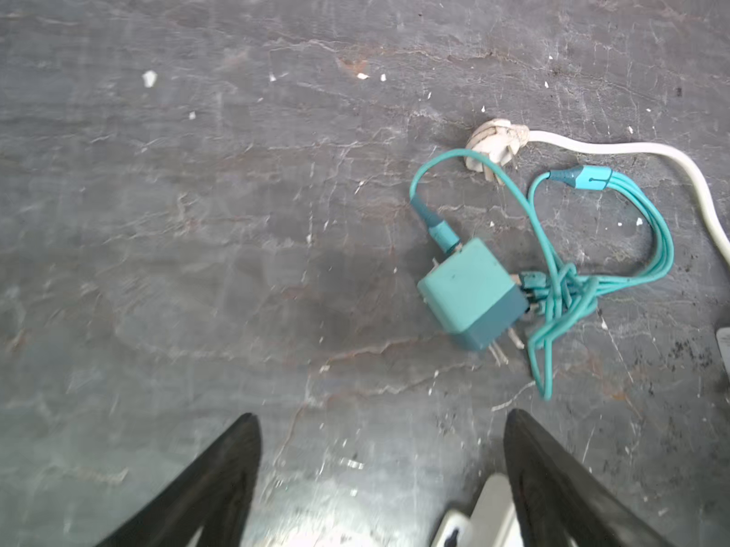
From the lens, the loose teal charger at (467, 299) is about 15.7 cm away.
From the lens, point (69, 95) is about 18.4 cm away.
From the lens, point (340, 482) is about 16.3 cm away.
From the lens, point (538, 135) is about 19.9 cm away.
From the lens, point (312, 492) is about 16.1 cm away.
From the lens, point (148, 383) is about 16.3 cm away.
